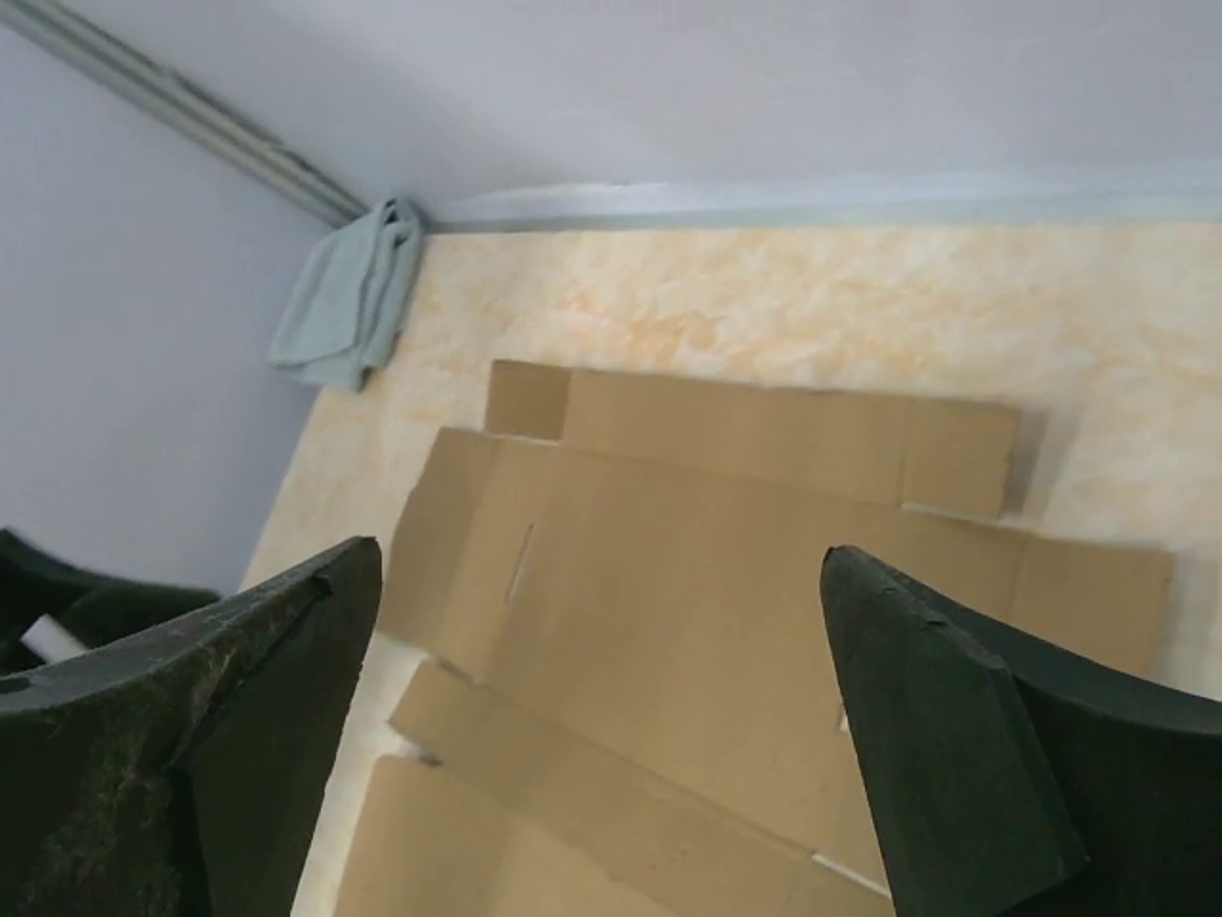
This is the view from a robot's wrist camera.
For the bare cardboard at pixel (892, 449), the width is 5.9cm.
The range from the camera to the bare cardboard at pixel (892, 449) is 40.8cm.
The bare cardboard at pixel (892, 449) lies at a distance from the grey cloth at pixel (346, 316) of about 55.4cm.
